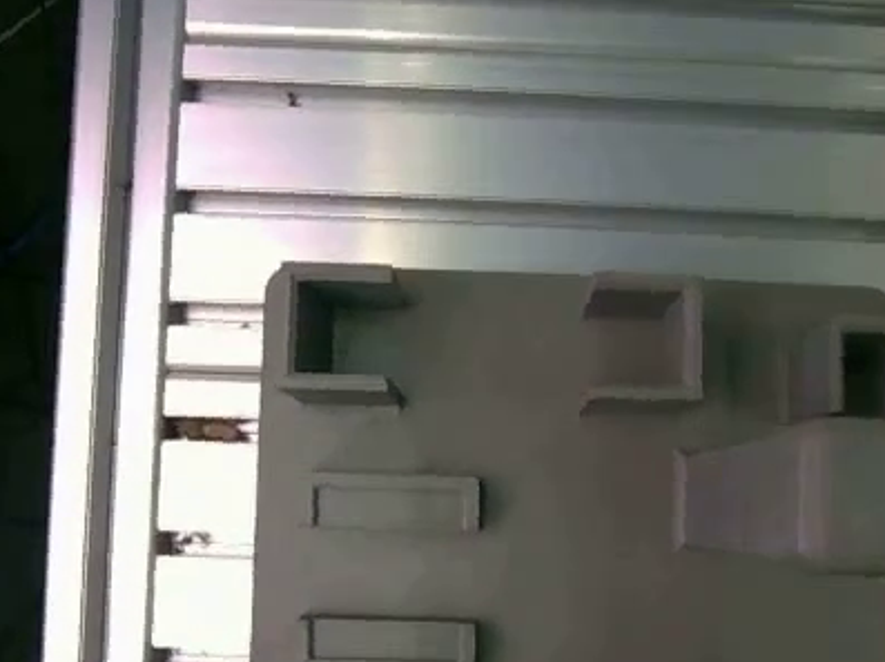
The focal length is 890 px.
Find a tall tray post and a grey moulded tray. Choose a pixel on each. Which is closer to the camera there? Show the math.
Tall tray post: at (810, 495), depth ≈ 16.4 cm
Grey moulded tray: at (576, 582), depth ≈ 29.7 cm
Compare the depths: 16.4 < 29.7
Closer: tall tray post
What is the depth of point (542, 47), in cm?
31.4
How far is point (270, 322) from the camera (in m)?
0.297
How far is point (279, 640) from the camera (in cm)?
29.4
